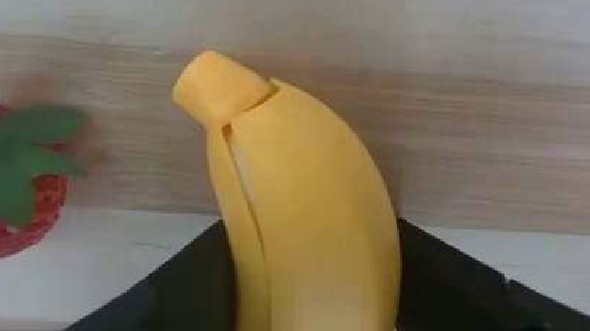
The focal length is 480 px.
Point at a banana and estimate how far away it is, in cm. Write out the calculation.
Location: (301, 193)
Edge pixels: (229, 240), (394, 215)
Size in pixels = sqrt((394 - 229)**2 + (240 - 215)**2) = 167 px
Physical size ~ 2.8 cm
Distance = focal length * physical size / size in pixels = 480 * 2.8 / 167 = 8.0 cm
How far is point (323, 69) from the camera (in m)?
0.097
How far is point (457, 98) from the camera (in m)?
0.098
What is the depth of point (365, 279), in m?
0.075
